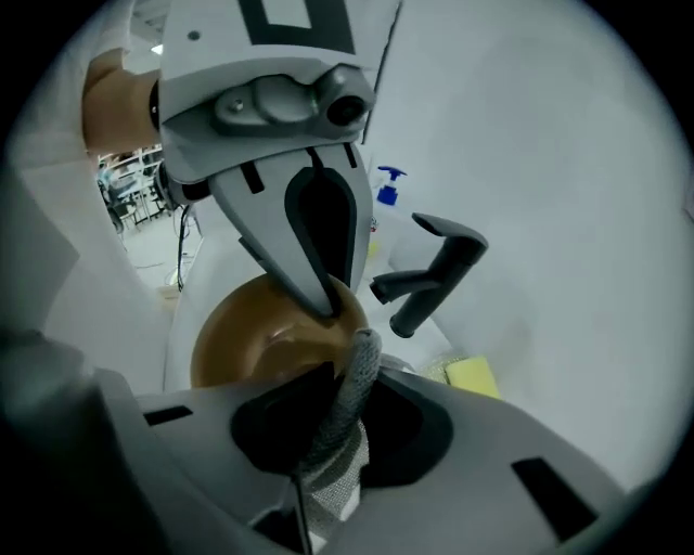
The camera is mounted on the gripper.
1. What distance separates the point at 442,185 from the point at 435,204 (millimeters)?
36 millimetres.
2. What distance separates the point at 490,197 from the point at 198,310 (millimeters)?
473 millimetres.
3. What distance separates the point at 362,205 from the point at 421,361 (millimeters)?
227 millimetres.
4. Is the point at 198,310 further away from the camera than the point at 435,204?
No.
